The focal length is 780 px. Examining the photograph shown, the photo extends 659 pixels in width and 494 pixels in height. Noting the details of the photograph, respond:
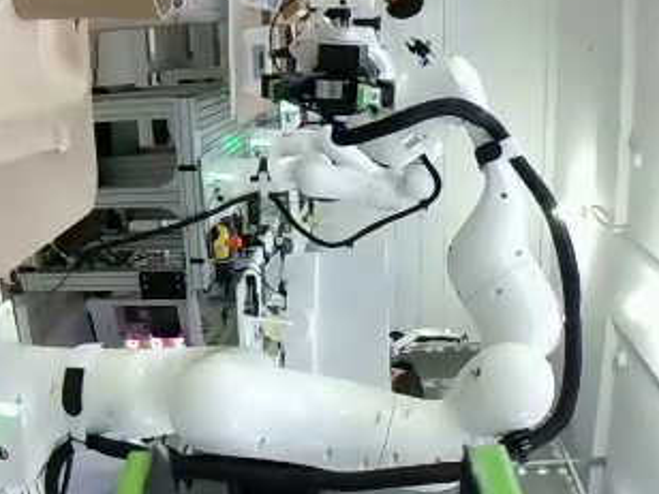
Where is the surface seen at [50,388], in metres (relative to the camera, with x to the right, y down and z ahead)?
(-0.332, 0.166, 0.872)

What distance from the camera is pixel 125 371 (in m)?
0.885

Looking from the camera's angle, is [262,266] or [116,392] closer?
[116,392]

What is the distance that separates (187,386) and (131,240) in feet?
6.146

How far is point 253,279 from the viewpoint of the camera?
2.426 m

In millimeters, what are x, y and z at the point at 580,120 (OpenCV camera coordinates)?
(1719, -873, 5096)

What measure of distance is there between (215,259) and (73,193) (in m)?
1.399

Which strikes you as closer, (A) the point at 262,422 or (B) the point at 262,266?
(A) the point at 262,422

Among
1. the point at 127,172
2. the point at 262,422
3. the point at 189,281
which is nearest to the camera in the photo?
the point at 262,422

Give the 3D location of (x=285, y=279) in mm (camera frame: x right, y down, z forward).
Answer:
(-146, 106, 2565)

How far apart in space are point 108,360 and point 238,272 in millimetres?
1490

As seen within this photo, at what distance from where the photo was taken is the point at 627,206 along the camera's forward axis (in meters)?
4.522

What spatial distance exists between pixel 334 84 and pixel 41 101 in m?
0.346

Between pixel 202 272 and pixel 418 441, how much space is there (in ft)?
5.283

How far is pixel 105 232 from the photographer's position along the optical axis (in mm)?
2767

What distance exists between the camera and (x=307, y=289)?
2.559 metres

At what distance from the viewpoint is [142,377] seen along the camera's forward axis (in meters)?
0.883

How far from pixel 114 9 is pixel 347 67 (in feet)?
0.979

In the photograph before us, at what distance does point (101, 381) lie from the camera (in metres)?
0.873

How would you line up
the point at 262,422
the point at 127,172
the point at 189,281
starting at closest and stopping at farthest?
the point at 262,422 → the point at 189,281 → the point at 127,172

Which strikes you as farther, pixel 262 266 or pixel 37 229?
pixel 262 266

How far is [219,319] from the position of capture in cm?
244.5

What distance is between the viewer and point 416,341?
5266 mm
